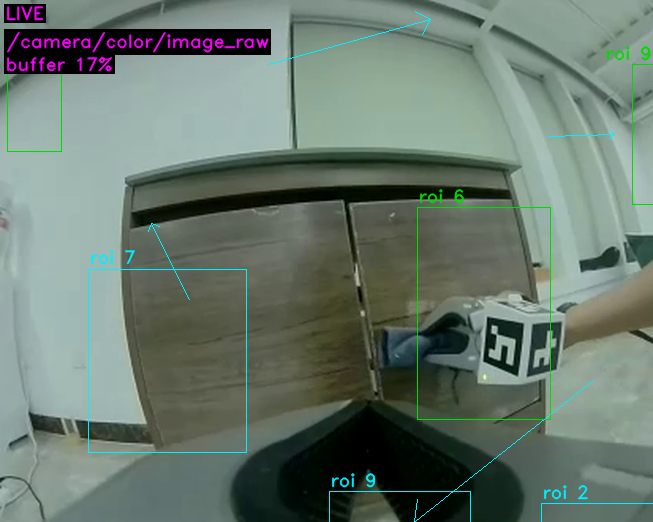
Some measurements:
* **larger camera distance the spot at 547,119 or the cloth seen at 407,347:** the spot at 547,119
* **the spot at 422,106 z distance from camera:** 130.2 centimetres
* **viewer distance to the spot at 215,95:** 102.1 centimetres
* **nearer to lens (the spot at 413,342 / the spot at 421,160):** the spot at 413,342
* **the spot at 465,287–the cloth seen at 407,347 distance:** 16.8 centimetres
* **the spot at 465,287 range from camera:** 38.1 centimetres
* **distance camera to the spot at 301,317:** 35.4 centimetres
